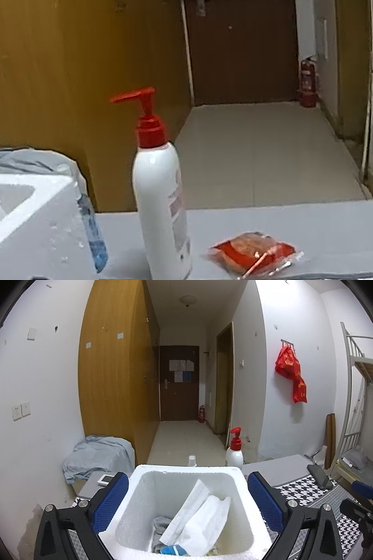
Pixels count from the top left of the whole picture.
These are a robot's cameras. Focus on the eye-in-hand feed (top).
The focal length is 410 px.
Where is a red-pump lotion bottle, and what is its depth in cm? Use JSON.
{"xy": [160, 214], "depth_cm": 37.5}
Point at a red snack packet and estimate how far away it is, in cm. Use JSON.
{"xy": [253, 252], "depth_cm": 41.4}
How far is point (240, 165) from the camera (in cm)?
259.3
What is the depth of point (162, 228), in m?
0.380
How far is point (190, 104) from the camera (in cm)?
387.0
